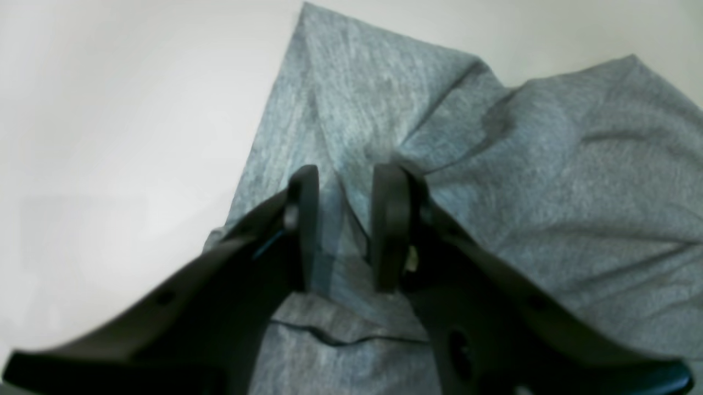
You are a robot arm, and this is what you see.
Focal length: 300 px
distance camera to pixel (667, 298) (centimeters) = 18.9
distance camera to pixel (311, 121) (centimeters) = 14.8
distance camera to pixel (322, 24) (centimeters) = 14.5
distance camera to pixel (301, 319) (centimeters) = 13.4
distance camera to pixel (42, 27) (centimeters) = 12.7
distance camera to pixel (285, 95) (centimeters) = 14.5
